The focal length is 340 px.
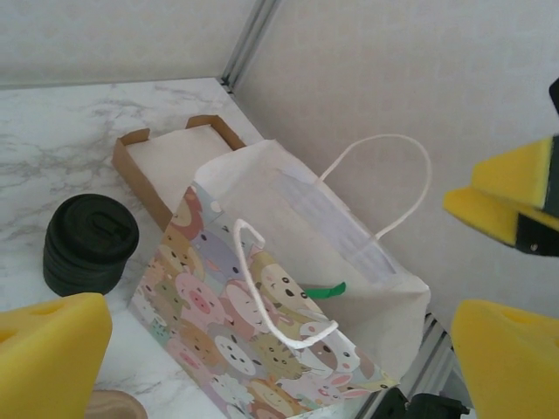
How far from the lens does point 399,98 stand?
63.2cm

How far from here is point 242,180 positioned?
0.34m

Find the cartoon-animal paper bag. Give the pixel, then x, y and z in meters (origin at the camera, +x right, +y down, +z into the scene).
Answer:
(219, 305), at (-0.052, 0.087, 0.303)

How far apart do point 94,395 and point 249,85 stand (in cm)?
73.8

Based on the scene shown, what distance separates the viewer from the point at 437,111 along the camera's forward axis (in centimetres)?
59.8

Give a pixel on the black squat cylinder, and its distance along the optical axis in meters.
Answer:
[93, 231], 0.351 meters

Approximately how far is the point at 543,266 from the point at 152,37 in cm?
80.3

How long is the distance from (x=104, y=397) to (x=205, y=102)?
59.7cm

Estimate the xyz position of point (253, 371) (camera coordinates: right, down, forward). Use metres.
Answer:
(-0.023, 0.156, 0.324)

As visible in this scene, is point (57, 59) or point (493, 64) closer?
point (493, 64)

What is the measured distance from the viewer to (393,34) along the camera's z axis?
605 millimetres

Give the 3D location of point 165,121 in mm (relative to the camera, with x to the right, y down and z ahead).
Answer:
(-216, -165, 653)

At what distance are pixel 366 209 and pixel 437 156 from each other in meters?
0.19

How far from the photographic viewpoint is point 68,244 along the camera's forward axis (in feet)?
1.10

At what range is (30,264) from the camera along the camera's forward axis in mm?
406

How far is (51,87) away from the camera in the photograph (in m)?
0.57

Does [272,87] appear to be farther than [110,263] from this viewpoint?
Yes

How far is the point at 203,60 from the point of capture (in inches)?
30.61

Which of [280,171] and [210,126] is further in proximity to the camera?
[210,126]
